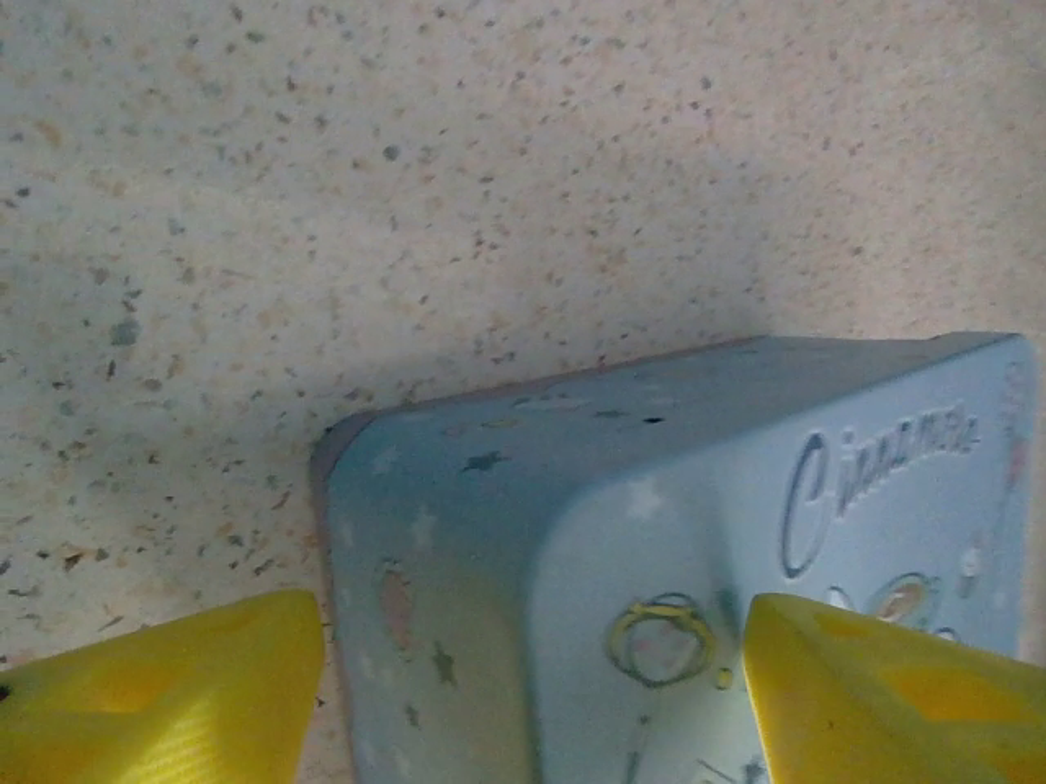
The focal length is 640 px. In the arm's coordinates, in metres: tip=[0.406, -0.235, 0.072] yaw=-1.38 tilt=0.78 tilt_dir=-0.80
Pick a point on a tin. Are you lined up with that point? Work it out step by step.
Tin: at (687, 523)
Going straight down, the gripper lands at: (531, 624)
Gap right in the image ≈ 0.012 m
Gap up in the image ≈ 0.018 m
Image right, in the arm's axes = (cos(yaw), sin(yaw)) = (cos(-1.38), sin(-1.38)) = (0.190, -0.982)
Image up, in the arm's axes = (-sin(yaw), cos(yaw)) = (0.982, 0.190)
Move = gap right * image right + gap up * image up = 0.012 * (0.190, -0.982) + 0.018 * (0.982, 0.190) = (0.020, -0.008) m
Goal = tip + move = (0.406, -0.235) + (0.020, -0.008) = (0.426, -0.243) m
Distance to move = sqrt(0.020^2 + (-0.008)^2) = 0.022 m
Lined up (within 0.02 m)? 0.022 >= 0.02, so no
